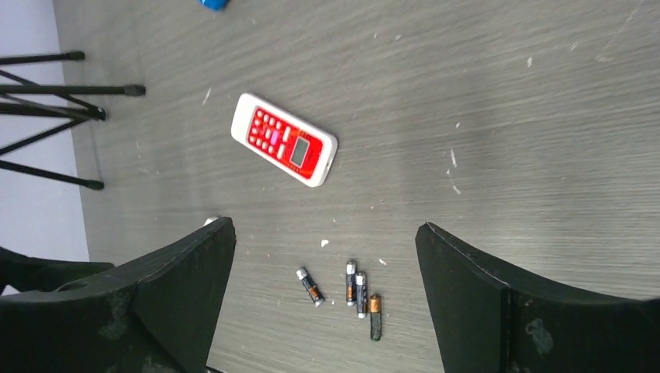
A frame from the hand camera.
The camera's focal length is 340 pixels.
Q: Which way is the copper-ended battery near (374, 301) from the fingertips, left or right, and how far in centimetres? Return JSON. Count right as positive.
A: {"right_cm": 4.3}
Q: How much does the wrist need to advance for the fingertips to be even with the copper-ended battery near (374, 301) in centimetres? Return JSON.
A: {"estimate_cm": 3.5}
